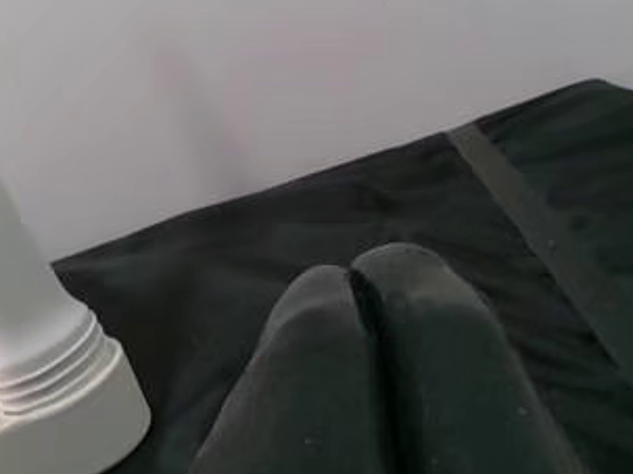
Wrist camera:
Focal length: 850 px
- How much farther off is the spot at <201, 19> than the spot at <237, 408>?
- roughly 45.2 centimetres
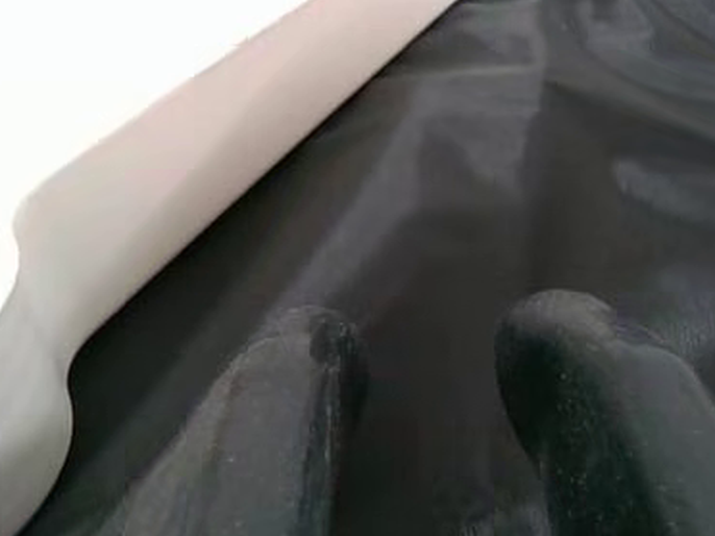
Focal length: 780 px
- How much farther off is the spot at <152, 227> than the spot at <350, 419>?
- roughly 4.7 centimetres
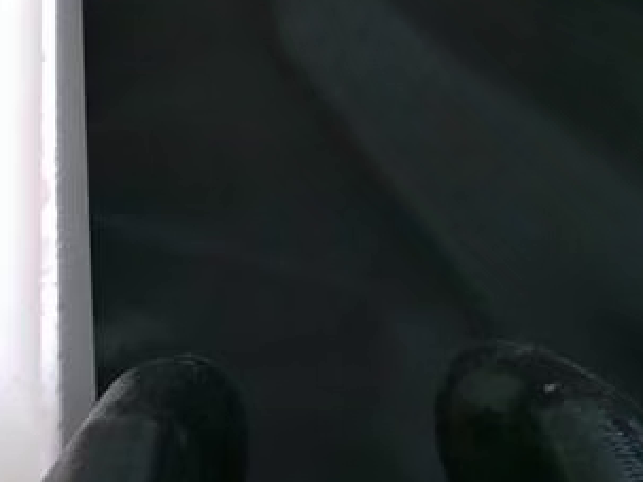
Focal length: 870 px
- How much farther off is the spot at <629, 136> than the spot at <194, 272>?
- roughly 3.2 centimetres
